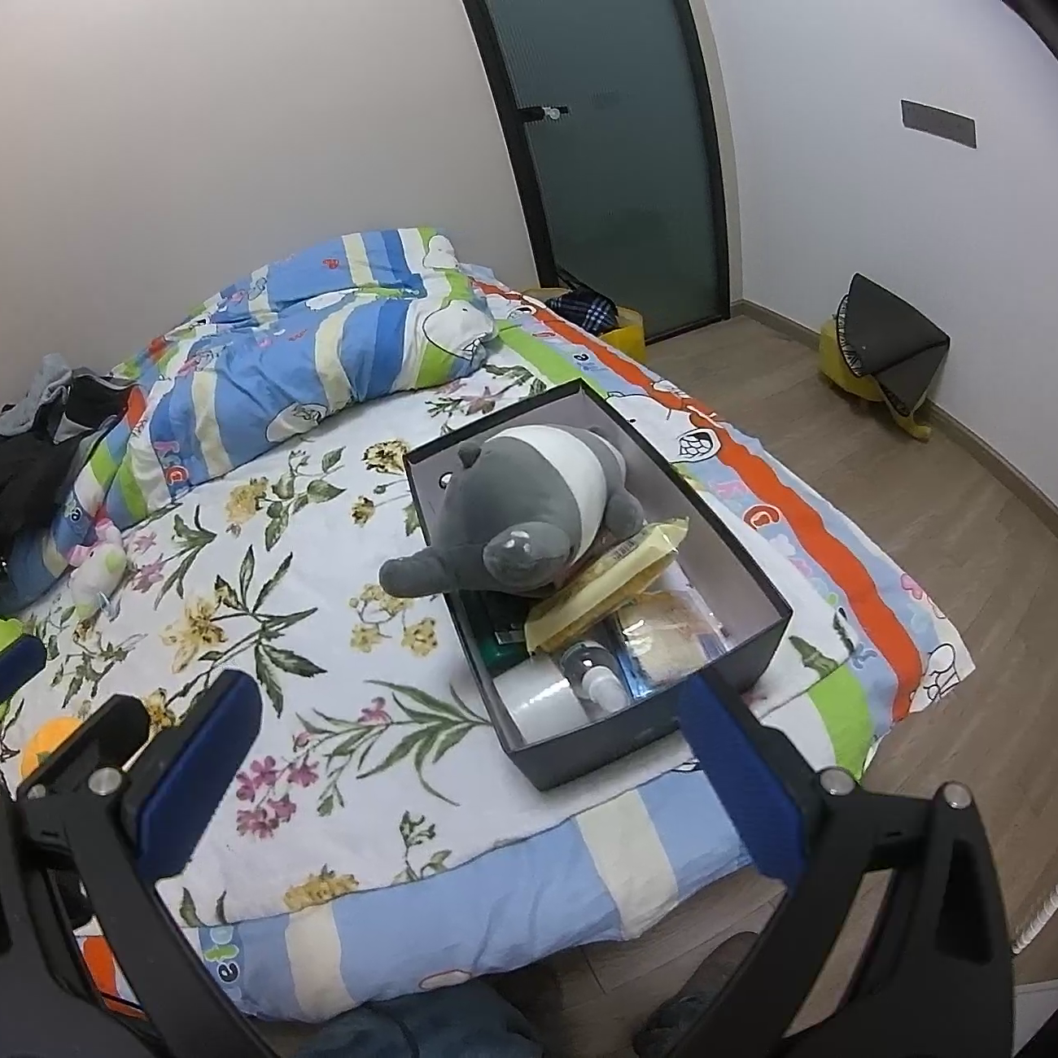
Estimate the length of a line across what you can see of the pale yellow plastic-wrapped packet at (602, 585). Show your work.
True span ≈ 13.5 cm
Edge pixels: (525, 639), (687, 527)
Span in pixels = √((687 − 525)² + (639 − 527)²) = 197 px
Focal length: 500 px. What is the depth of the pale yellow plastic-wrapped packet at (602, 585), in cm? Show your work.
Depth = focal length × true span / span in pixels = 500 × 13.5 / 197 = 34.3 cm
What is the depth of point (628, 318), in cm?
117.6
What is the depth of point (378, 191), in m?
1.11
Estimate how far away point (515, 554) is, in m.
0.27
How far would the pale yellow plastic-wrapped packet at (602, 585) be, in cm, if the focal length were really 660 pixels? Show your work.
Depth = focal length × true span / span in pixels = 660 × 13.5 / 197 = 45.2 cm
